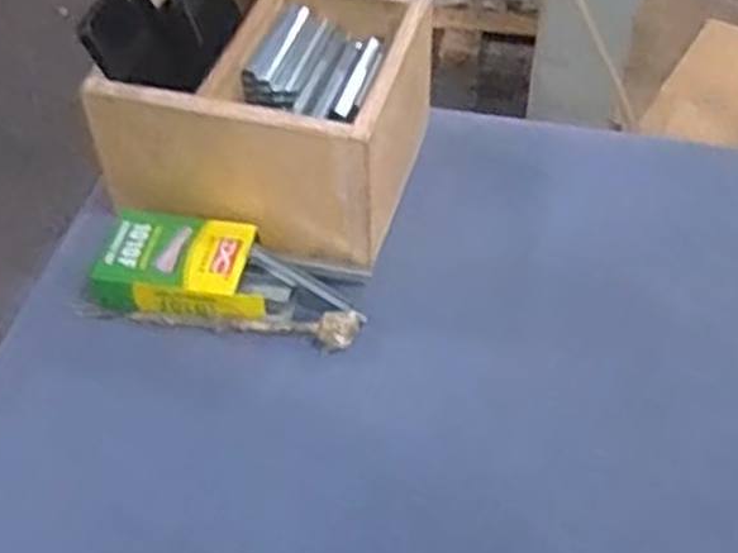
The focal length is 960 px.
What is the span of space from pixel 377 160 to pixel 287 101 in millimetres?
97

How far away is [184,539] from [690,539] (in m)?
0.322

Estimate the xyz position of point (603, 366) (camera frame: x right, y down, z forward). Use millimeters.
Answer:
(164, 63, 679)

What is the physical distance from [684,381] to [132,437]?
383mm

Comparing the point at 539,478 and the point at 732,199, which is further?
the point at 732,199

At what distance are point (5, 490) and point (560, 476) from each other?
0.365 metres

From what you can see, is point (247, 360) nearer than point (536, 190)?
Yes

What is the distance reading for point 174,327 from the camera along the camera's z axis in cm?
70.6

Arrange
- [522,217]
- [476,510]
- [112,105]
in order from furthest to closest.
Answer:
[522,217] → [112,105] → [476,510]

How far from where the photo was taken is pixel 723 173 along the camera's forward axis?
32.18 inches

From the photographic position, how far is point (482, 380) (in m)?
0.676

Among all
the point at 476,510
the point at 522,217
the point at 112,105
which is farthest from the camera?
the point at 522,217

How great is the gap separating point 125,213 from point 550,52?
867 millimetres

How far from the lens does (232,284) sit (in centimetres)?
70.0

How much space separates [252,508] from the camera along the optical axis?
2.100 feet

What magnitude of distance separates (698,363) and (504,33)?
155.5 centimetres

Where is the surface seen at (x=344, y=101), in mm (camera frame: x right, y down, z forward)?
(-19, -135, 743)

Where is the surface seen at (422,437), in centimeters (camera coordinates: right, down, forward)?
(3.5, 10.9, 65.2)

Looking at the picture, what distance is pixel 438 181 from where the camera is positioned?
2.594 feet

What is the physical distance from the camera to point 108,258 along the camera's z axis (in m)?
0.710

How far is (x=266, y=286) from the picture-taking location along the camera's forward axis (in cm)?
71.4

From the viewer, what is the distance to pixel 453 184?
78.2 cm
